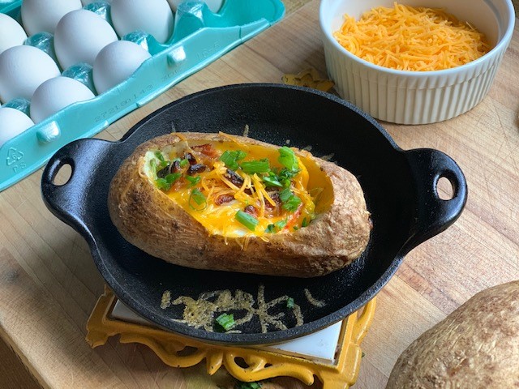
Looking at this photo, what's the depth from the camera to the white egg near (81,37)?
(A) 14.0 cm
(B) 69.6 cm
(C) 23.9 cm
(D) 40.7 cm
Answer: (B)
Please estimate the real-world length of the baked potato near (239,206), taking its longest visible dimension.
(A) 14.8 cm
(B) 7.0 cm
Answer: (A)
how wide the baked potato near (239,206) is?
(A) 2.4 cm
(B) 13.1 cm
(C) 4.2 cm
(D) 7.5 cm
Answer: (D)
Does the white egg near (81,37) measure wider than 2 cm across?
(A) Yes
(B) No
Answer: (A)
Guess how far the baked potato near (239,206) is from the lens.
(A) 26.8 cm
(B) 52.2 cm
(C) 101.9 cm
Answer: (B)
